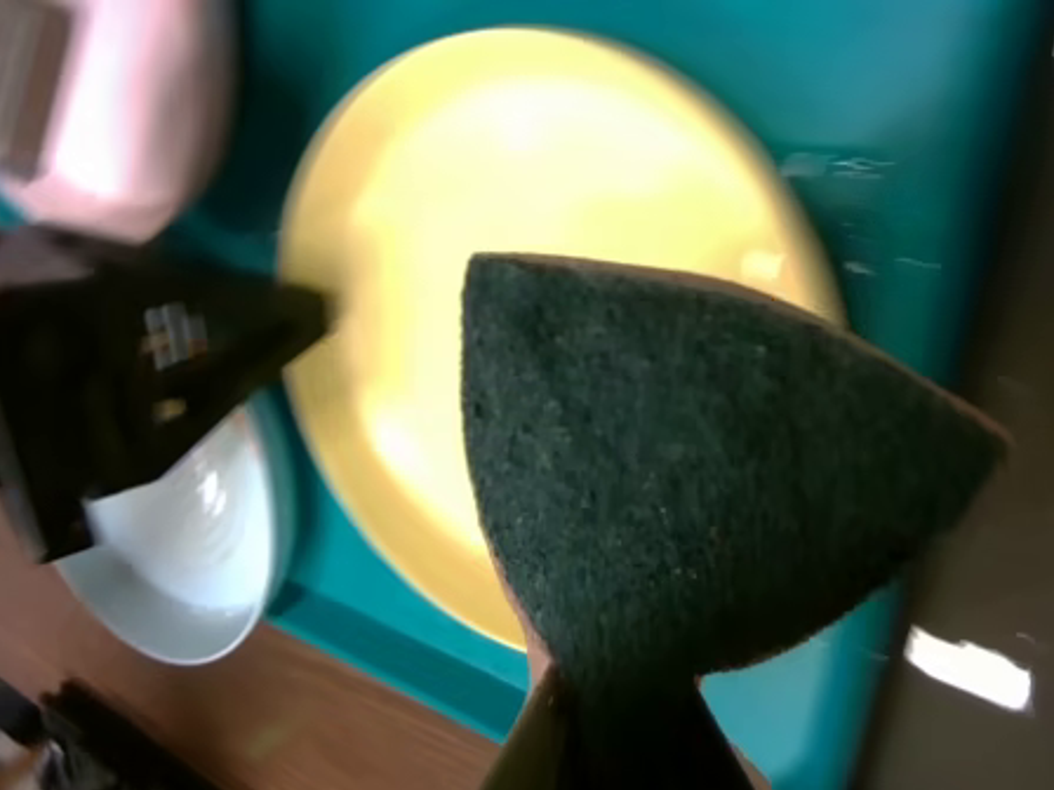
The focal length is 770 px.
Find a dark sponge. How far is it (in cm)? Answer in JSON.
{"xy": [723, 466], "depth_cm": 7.1}
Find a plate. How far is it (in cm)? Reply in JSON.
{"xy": [523, 142], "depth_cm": 21.6}
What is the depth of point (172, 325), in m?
0.219
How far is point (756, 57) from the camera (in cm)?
18.3
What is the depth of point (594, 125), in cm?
20.5
